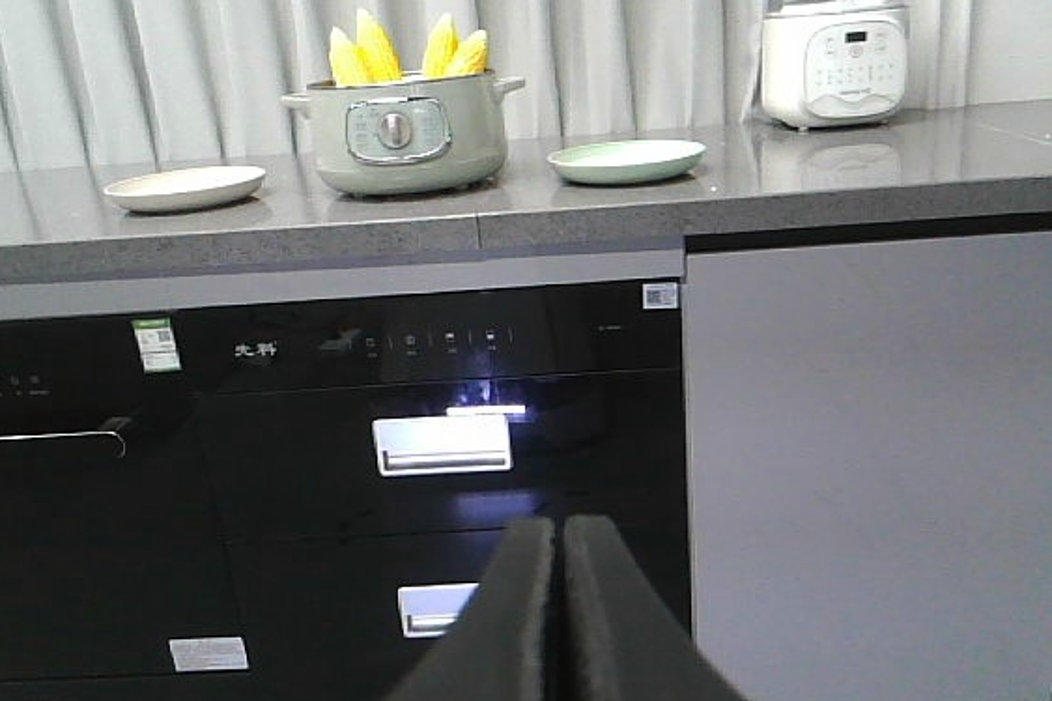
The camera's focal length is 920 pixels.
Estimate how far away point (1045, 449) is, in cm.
109.2
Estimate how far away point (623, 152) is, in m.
1.23
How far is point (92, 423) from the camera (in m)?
1.12
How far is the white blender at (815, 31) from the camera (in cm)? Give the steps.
Actual size: about 20.7 cm
Opposite edges: (763, 31), (907, 31)
Size in pixels = 907 - 763 = 144 px
Depth = focal length * actual size / size in pixels = 920 * 20.7 / 144 = 132.2 cm
